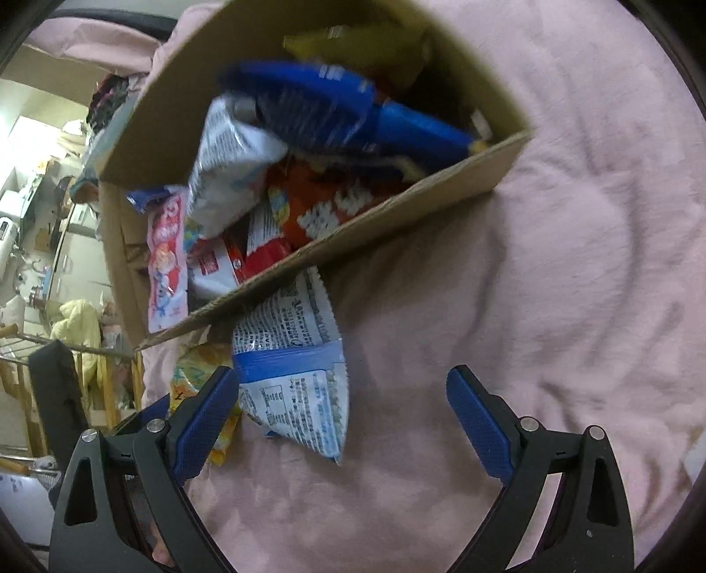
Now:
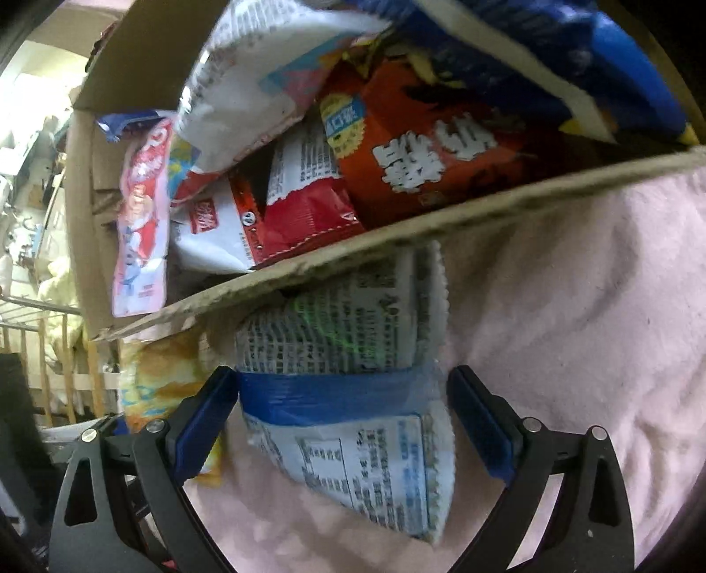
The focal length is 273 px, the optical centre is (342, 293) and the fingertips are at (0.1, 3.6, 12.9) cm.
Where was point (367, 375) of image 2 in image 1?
[296, 348]
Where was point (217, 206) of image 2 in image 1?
[217, 256]
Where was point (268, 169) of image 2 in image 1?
[247, 233]
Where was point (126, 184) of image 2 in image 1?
[152, 242]
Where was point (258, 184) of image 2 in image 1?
[241, 243]
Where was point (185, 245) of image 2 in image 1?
[199, 282]
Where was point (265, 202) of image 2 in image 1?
[246, 254]
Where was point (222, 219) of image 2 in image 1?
[220, 265]
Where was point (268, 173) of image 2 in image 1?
[246, 235]
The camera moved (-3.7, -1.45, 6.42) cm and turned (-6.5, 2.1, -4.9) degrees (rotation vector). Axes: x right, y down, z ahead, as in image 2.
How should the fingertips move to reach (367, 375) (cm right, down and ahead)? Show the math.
Same point in image 1: (296, 348)
Lens distortion: small
Corrected for the turn = (296, 348) rotated by (6.5, -2.1, 4.9) degrees = (283, 312)
Disparity in x = 283 - 367 = -84 px
Pixels from centre = 283 - 342 = -59 px
Depth = (focal length * move right - pixels from centre * move ahead) / disparity = (273 * (-3.7) - (-59) * 6.42) / (-84) = (-1010.1 - (-378.78)) / (-84) = -631.32 / (-84) = 7.5 cm
Right of the camera = (x - centre x) * depth / focal length = (367 - 342) * 7.5 / 273 = 0.7 cm
Down from the camera = (y - centre y) * depth / focal length = (375 - 293) * 7.5 / 273 = 2.3 cm
From the fingertips = (right, down, depth) - fingertips = (0.7, 2.3, 7.5) - (0.1, 3.6, 12.9) = (0.6, -1.3, -5.4) cm
Between the fingers? no
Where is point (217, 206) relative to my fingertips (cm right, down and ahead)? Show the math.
Same point in image 1: (217, 256)
Lens distortion: too large to triangulate
Depth by eye: about 11.3 cm
Right of the camera: about -5.8 cm
Down from the camera: about -4.1 cm
From the fingertips = (right, down, depth) - fingertips = (-5.8, -4.1, 11.3) - (0.1, 3.6, 12.9) = (-5.9, -7.7, -1.6) cm
Between the fingers? no
